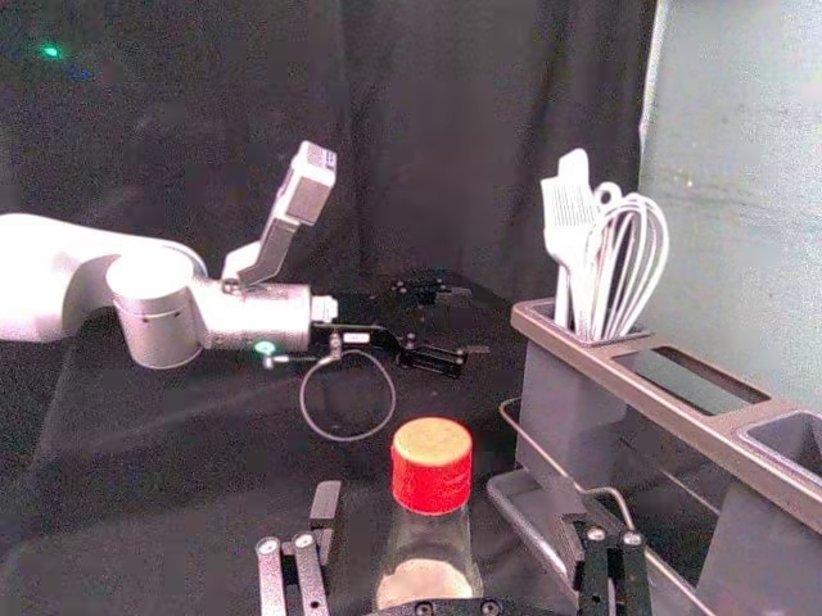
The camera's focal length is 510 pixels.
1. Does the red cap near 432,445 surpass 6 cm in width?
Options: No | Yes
No
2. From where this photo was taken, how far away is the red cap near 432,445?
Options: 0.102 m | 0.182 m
0.182 m
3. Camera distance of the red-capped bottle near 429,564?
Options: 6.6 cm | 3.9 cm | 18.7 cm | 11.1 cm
18.7 cm
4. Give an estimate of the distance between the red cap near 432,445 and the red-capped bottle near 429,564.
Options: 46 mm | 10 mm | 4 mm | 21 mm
46 mm
